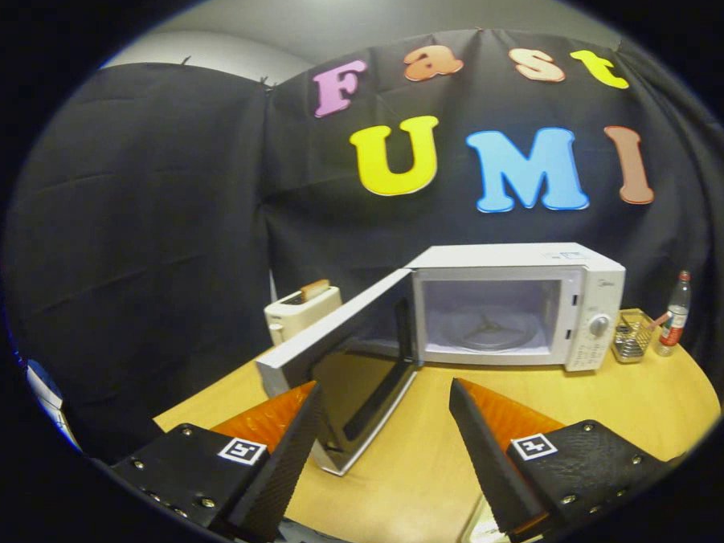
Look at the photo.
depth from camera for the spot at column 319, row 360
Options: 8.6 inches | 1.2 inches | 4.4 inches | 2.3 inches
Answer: 8.6 inches
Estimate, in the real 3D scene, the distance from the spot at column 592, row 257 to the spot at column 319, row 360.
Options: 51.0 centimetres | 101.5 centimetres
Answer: 51.0 centimetres
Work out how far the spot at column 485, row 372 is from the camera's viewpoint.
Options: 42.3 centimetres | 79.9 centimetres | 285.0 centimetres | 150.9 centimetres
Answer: 42.3 centimetres
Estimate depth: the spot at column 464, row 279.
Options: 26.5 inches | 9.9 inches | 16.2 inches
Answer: 16.2 inches
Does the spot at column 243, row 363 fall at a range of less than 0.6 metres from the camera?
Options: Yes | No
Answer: No
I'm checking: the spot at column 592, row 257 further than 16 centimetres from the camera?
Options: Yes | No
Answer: Yes
